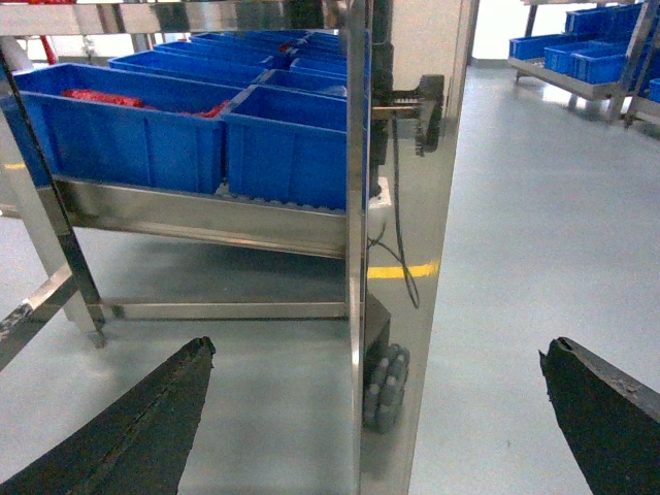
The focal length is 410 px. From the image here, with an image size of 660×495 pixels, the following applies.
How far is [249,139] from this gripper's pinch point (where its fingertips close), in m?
0.79

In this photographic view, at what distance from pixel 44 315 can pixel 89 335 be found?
16.6cm

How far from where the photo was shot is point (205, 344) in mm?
102

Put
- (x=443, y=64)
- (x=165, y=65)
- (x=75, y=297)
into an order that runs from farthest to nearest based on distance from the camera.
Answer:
(x=165, y=65) → (x=75, y=297) → (x=443, y=64)

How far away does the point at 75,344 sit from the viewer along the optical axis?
35.80 inches

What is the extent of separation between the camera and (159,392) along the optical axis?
0.265ft

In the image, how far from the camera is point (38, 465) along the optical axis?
6.5 cm

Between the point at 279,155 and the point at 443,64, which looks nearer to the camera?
the point at 443,64

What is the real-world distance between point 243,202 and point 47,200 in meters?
0.35

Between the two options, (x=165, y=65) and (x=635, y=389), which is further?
(x=165, y=65)

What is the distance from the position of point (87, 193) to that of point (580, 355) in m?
0.95

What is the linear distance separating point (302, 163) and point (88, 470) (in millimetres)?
830

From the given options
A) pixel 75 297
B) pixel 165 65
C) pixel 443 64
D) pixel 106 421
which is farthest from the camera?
pixel 165 65

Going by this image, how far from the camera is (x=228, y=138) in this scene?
2.707ft

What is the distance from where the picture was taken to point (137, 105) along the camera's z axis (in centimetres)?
105.9

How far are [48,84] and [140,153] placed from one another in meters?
0.36

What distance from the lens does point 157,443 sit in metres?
0.08

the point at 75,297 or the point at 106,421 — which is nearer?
the point at 106,421

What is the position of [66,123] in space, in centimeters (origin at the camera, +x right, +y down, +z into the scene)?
(-53.2, -26.2, 80.7)

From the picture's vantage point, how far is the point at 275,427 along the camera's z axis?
0.74 metres

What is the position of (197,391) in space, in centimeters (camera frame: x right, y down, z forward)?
(-3.3, 3.2, 9.6)

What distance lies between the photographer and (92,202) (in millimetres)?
849

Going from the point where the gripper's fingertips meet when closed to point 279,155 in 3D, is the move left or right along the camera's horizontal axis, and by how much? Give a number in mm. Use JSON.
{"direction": "left", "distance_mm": 128}

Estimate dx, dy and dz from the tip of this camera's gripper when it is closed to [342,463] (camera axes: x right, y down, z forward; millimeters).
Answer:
(-1, 322, 585)

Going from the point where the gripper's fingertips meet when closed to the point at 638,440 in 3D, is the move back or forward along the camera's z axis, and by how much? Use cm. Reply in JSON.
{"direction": "back", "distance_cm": 3.0}

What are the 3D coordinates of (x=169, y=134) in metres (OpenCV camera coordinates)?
(-0.333, -0.242, 0.818)

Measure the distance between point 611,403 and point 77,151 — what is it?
989 mm
